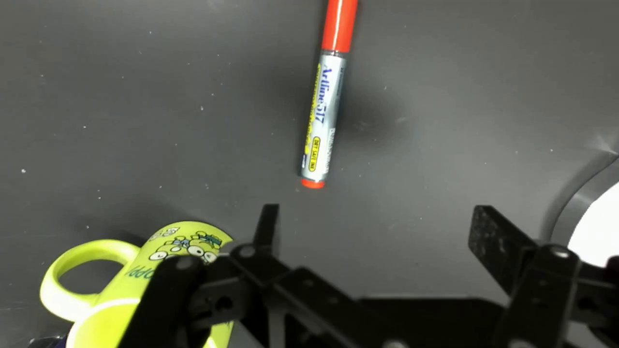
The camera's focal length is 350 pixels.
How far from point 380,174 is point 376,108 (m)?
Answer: 0.051 meters
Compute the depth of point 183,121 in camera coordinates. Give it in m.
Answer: 0.255 meters
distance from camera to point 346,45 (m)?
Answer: 0.224 meters
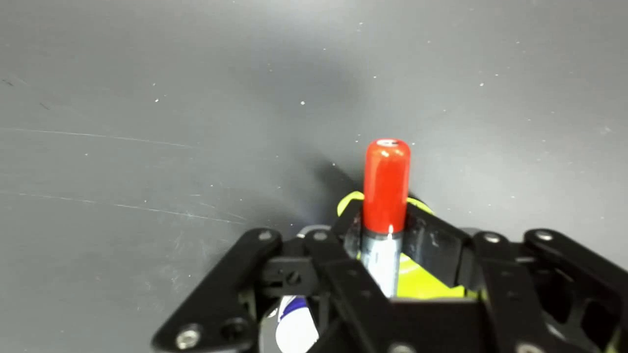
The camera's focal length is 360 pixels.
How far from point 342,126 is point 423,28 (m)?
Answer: 0.098 meters
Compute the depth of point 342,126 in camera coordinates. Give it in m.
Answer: 0.307 meters
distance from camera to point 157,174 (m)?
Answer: 0.327 meters
